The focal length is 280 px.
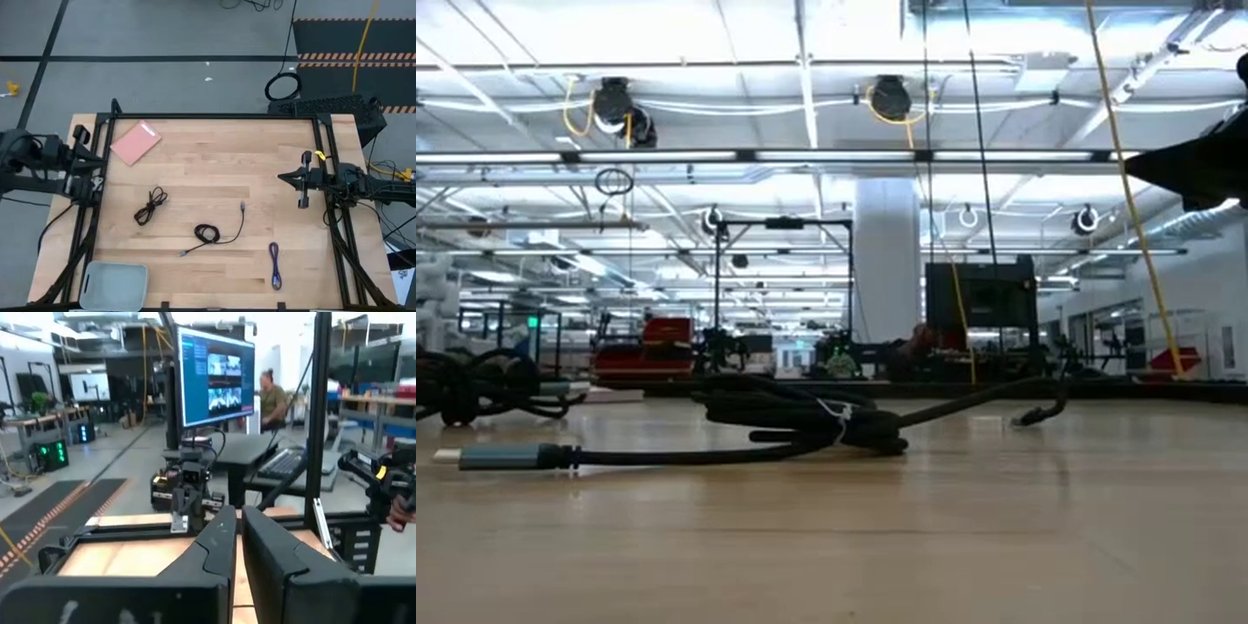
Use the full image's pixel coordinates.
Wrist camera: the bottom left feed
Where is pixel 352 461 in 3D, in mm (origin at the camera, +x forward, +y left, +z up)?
(1052, -549, 25)

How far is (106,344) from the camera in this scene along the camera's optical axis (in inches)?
231.05

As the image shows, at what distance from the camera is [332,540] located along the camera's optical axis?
2.994 feet

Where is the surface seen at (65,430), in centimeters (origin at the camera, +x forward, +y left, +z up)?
(566.2, 284.9, 75.4)

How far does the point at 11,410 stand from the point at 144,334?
2843 mm

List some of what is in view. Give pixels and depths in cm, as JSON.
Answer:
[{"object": "monitor", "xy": [218, 378], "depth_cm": 135.8}, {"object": "table", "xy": [135, 556], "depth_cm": 77.8}]

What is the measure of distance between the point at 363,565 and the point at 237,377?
106.5 centimetres

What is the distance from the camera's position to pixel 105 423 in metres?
6.465

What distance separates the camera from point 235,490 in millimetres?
1205

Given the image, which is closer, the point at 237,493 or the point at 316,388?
the point at 316,388

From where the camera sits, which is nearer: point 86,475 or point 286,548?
point 286,548

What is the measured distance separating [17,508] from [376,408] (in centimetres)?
535.2

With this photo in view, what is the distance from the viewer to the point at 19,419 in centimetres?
439.6

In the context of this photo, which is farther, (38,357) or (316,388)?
(38,357)

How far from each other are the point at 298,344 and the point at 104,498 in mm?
3642

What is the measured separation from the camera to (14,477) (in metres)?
4.198

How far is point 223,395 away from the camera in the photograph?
1.421 metres

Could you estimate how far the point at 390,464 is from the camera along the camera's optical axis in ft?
2.563
